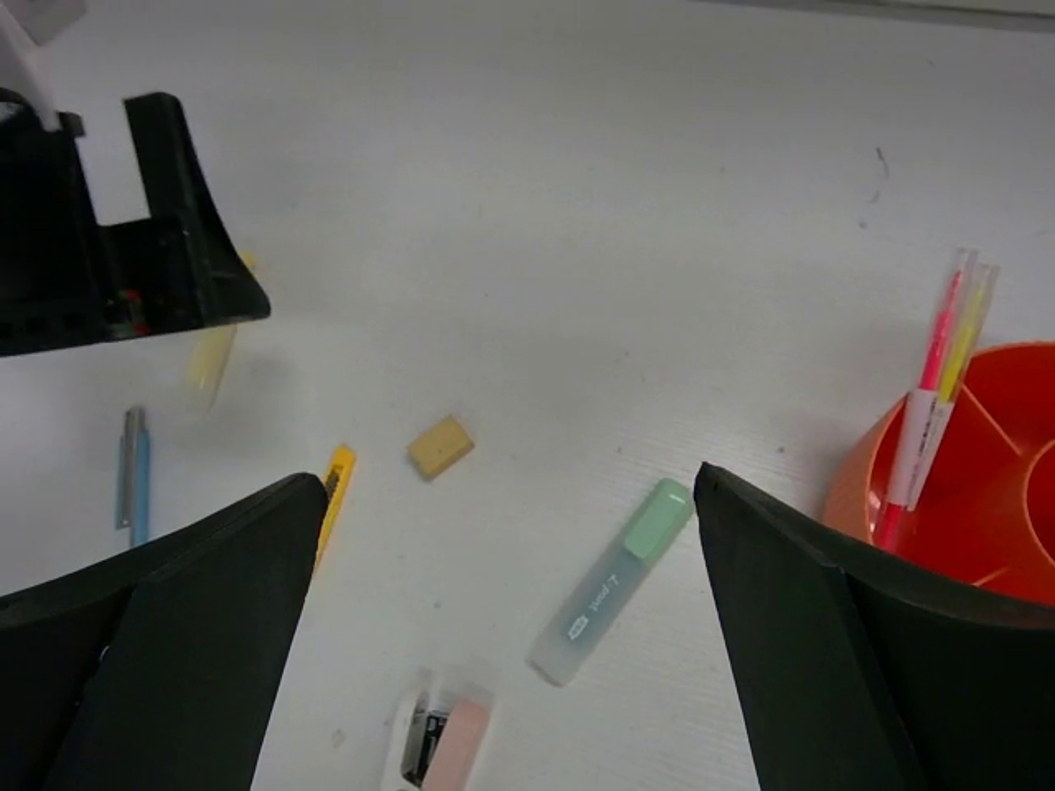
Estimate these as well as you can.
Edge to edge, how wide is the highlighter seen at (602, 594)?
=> About 2.4cm
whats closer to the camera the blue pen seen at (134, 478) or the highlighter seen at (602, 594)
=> The highlighter
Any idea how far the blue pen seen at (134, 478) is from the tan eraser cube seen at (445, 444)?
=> About 20.1cm
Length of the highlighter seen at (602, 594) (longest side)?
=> About 12.1cm
